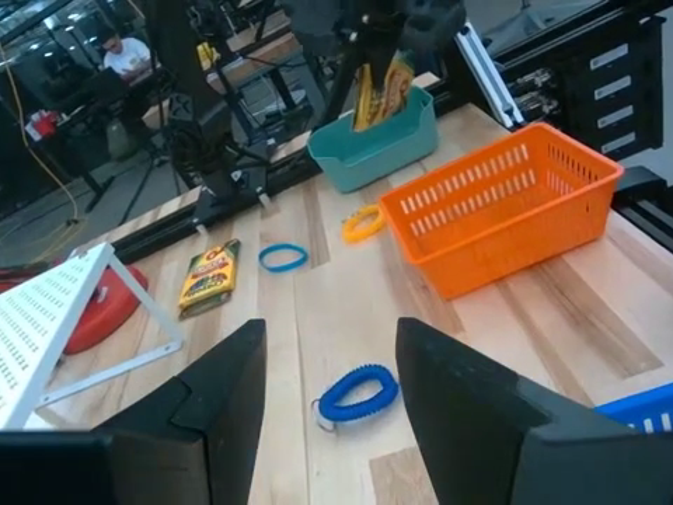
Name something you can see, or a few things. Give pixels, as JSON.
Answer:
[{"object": "box", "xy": [373, 152]}]

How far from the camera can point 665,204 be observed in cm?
36.1

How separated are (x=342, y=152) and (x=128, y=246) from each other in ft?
1.270

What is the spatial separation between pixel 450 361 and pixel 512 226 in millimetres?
266

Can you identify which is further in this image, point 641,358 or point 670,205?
point 670,205

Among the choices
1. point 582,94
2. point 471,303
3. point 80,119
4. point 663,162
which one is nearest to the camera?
point 471,303

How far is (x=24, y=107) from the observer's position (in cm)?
367.1

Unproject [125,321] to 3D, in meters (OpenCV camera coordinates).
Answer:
(-0.271, 0.089, 0.559)

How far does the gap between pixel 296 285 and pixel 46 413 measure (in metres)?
0.317

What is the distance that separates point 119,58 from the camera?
3717 mm

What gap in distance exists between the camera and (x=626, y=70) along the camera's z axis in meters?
0.619

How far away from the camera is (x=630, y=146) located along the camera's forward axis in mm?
678

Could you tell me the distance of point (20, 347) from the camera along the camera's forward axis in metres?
0.306

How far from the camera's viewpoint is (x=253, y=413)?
0.084 meters

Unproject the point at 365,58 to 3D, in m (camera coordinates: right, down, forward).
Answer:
(0.028, -0.195, 0.462)

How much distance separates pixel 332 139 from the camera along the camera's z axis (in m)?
0.628

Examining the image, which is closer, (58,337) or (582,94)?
(58,337)

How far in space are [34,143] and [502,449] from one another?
467.9 cm
